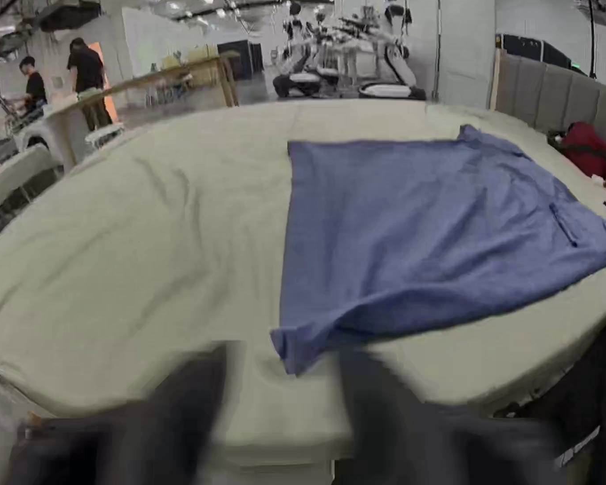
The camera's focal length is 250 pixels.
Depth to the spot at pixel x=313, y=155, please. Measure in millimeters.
About 457mm from the camera.
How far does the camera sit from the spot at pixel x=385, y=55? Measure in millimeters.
Depth: 2063mm.
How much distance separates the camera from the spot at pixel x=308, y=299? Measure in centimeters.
The spot at pixel x=308, y=299 sits about 21.8cm away.
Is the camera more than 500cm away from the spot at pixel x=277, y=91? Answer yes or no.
no
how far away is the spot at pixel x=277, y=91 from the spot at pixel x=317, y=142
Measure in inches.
Approximately 136.4in.
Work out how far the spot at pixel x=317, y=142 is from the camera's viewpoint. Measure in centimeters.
Roughly 50.7cm.
